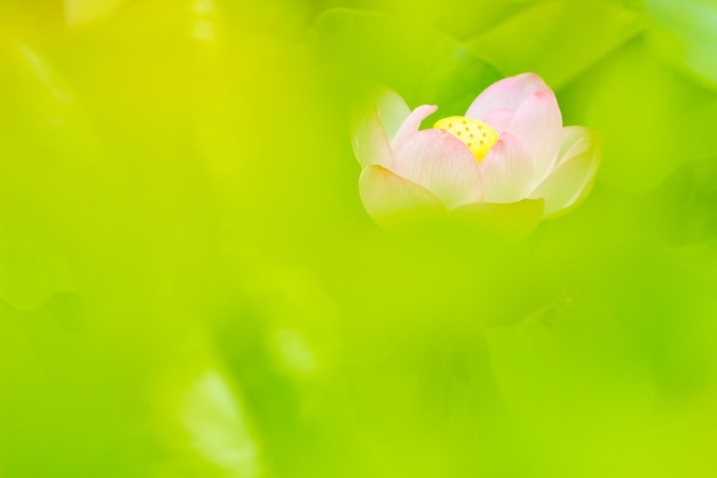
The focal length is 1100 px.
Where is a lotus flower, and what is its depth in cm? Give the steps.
Position in the image: (474, 156)
Endpoints: (362, 163), (600, 147)
Span in pixels = sqrt((600 - 362)**2 + (163 - 147)**2) = 239 px
Physical span ~ 15.3 cm
Depth = focal length * physical span / span in pixels = 1100 * 15.3 / 239 = 70.4 cm
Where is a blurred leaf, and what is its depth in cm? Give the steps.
Position in the image: (403, 57)
Endpoints: (316, 25), (483, 87)
Span in pixels = sqrt((483 - 316)**2 + (87 - 25)**2) = 178 px
Physical span ~ 13.0 cm
Depth = focal length * physical span / span in pixels = 1100 * 13.0 / 178 = 80.3 cm
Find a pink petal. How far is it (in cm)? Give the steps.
Position in the image: (538, 130)
Endpoints: (537, 92), (542, 178)
Span in pixels = sqrt((542 - 537)**2 + (178 - 92)**2) = 86 px
Physical span ~ 5.6 cm
Depth = focal length * physical span / span in pixels = 1100 * 5.6 / 86 = 71.6 cm
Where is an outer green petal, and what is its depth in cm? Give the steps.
Position in the image: (570, 172)
Endpoints: (548, 216), (591, 132)
Span in pixels = sqrt((591 - 548)**2 + (216 - 132)**2) = 94 px
Physical span ~ 6.1 cm
Depth = focal length * physical span / span in pixels = 1100 * 6.1 / 94 = 71.4 cm
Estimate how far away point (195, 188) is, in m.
0.727
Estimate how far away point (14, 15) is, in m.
0.763
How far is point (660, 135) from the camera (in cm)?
78.6
